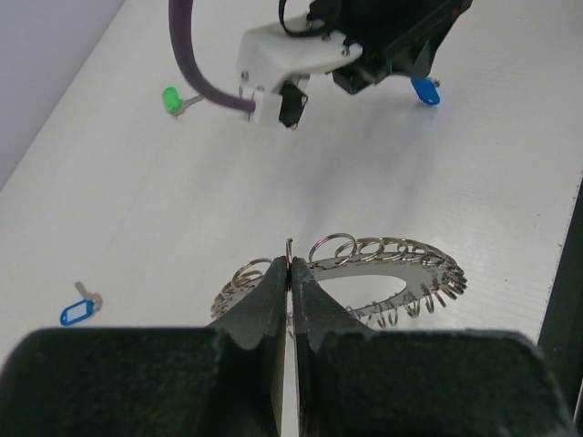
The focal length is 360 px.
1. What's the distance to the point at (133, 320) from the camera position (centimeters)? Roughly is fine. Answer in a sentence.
The camera sees the point at (133, 320) at a depth of 39 centimeters.
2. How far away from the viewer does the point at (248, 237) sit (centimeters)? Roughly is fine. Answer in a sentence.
In this image, the depth of the point at (248, 237) is roughly 38 centimeters.
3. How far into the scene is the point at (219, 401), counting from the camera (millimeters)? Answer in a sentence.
Along the camera's viewing axis, the point at (219, 401) is 33 millimeters out.
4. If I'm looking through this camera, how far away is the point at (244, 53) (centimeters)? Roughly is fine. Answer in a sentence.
The point at (244, 53) appears at a camera distance of 23 centimeters.
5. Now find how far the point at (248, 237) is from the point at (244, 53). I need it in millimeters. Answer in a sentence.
Taking depth into account, the point at (244, 53) and the point at (248, 237) are 198 millimeters apart.
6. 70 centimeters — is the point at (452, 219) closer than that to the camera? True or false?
True
